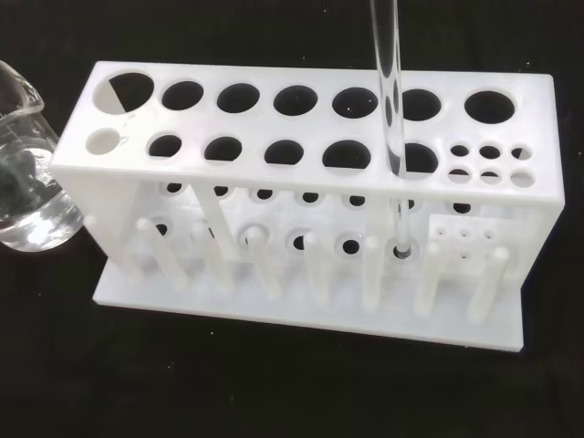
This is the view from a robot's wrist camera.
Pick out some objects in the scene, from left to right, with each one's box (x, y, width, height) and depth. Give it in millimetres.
1. clear glass beaker: [0, 61, 83, 191], 327 mm
2. glass stirring rod: [370, 0, 41, 258], 172 mm

